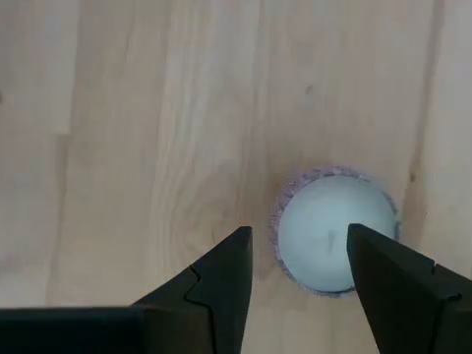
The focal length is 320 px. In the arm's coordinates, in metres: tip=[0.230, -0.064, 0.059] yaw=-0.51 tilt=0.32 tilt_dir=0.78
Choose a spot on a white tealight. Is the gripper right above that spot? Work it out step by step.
White tealight: pixel (337, 233)
Spot straight below the gripper: (284, 219)
Gap right in the picture ≈ 0.024 m
Gap up in the picture ≈ -0.007 m
Picture right, in the arm's axes = (cos(yaw), sin(yaw)) = (cos(-0.51), sin(-0.51)) = (0.873, -0.488)
Picture up, in the arm's axes = (-sin(yaw), cos(yaw)) = (0.488, 0.873)
Move = gap right × picture right + gap up × picture up = 0.024 × (0.873, -0.488) + (-0.007) × (0.488, 0.873) = (0.018, -0.018) m
Target = tip + move = (0.230, -0.064) + (0.018, -0.018) = (0.248, -0.082) m
Length of the move = √(0.018² + (-0.018)²) = 0.025 m
Lined up (within 0.02 m)? 0.025 ≥ 0.02, so no
